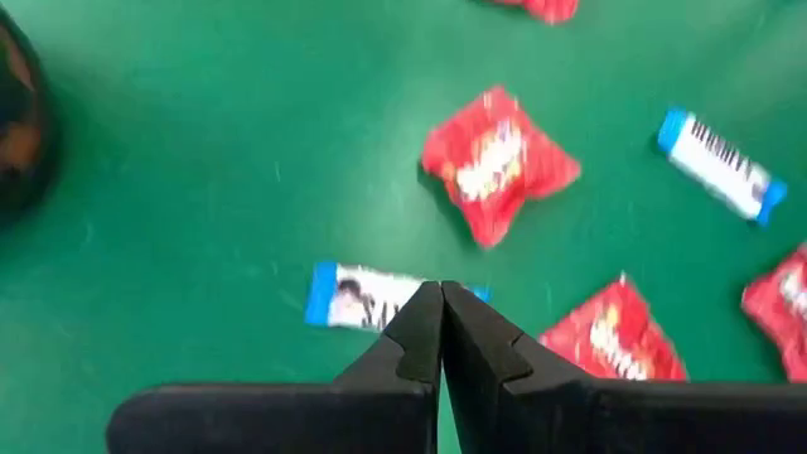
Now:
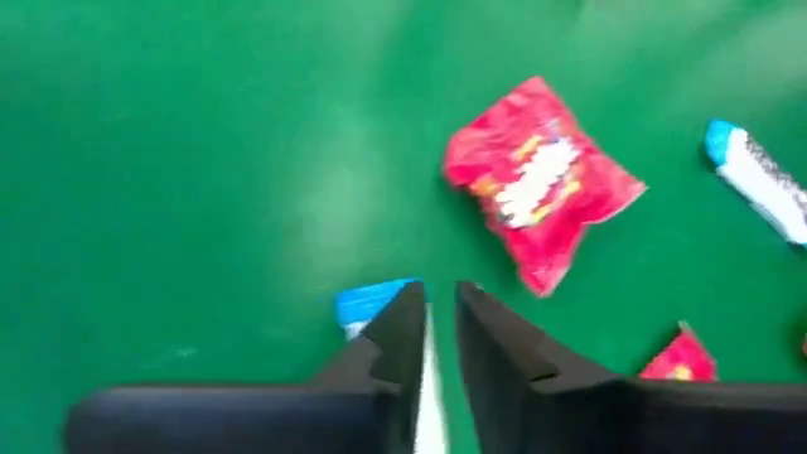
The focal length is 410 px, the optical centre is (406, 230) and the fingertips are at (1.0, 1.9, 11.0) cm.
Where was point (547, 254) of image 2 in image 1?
[494, 220]
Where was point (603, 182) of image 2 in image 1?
[543, 166]
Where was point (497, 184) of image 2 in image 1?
[460, 171]
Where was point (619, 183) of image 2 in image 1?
[557, 167]
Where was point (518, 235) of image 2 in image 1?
[474, 207]
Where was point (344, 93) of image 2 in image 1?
[350, 103]
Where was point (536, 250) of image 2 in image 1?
[486, 217]
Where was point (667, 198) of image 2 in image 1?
[614, 177]
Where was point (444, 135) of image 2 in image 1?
[424, 134]
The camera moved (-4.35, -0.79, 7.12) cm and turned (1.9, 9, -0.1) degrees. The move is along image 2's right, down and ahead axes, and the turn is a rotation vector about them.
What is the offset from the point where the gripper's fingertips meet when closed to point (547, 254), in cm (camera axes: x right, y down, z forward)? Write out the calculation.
Match in image 1: (494, 220)
Lens distortion: small
With the camera's turn undone = (494, 220) rotated by (-1.9, -9, 0.1) degrees = (428, 234)
Disparity in x = 428 - 547 = -119 px
Pixels from centre = 428 - 406 = 22 px
Depth = (focal length * move right - pixels from centre * move ahead) / disparity = (410 * (-4.35) - 22 * 7.12) / (-119) = (-1783.5 - 156.64) / (-119) = -1940.14 / (-119) = 16.3 cm
Right of the camera = (x - centre x) * depth / focal length = (547 - 406) * 16.3 / 410 = 5.6 cm
Down from the camera = (y - centre y) * depth / focal length = (254 - 230) * 16.3 / 410 = 1.0 cm
Offset = (right, down, depth) - fingertips = (5.6, 1.0, 16.3) - (1.0, 1.9, 11.0) = (4.6, -0.9, 5.3) cm
If I closed now, would that point be between the fingertips? no
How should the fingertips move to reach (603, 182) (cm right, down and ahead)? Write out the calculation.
Match in image 1: (543, 166)
Lens distortion: small
With the camera's turn undone = (543, 166) rotated by (-1.9, -9, 0.1) degrees = (474, 182)
Disparity in x = 474 - 603 = -129 px
Pixels from centre = 474 - 406 = 68 px
Depth = (focal length * move right - pixels from centre * move ahead) / disparity = (410 * (-4.35) - 68 * 7.12) / (-129) = (-1783.5 - 484.16) / (-129) = -2267.66 / (-129) = 17.6 cm
Right of the camera = (x - centre x) * depth / focal length = (603 - 406) * 17.6 / 410 = 8.5 cm
Down from the camera = (y - centre y) * depth / focal length = (182 - 230) * 17.6 / 410 = -2.1 cm
Offset = (right, down, depth) - fingertips = (8.5, -2.1, 17.6) - (1.0, 1.9, 11.0) = (7.5, -4.0, 6.6) cm
If I closed now, would that point be between the fingertips? no
